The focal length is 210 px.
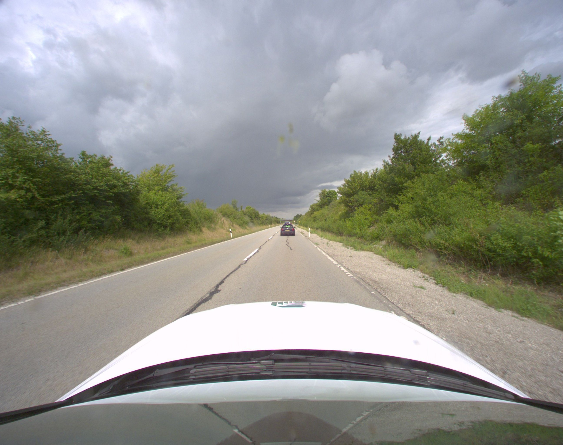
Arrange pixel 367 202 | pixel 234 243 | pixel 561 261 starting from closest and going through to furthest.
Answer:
pixel 561 261
pixel 234 243
pixel 367 202

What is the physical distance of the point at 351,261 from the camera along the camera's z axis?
330 inches

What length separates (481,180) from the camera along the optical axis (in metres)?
10.7

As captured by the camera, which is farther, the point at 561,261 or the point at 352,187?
the point at 352,187

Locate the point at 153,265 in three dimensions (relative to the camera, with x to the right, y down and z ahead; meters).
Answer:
(-5.08, 1.68, 8.09)

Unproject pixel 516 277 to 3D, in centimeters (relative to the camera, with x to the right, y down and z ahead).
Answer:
(573, 137, 522)

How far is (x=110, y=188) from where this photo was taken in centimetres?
1172

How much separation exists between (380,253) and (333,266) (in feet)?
16.9

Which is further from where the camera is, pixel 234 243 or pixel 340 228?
pixel 340 228

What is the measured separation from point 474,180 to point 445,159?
219cm

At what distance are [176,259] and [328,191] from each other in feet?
143

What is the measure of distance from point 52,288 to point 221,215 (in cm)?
4051

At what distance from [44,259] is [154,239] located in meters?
7.25

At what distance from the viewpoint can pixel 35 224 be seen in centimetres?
855

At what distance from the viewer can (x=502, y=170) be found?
9443 millimetres

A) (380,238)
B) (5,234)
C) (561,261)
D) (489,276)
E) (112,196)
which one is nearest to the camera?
(561,261)

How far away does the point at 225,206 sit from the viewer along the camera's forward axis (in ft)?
158

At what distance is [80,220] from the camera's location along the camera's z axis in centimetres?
1026

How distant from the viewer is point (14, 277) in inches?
267

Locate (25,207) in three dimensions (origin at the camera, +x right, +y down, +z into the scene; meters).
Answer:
(-10.28, -0.52, 8.33)

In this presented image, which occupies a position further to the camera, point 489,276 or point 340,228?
point 340,228

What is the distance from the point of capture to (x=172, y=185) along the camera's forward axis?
21419 mm

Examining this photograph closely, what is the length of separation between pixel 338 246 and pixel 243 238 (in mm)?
11267
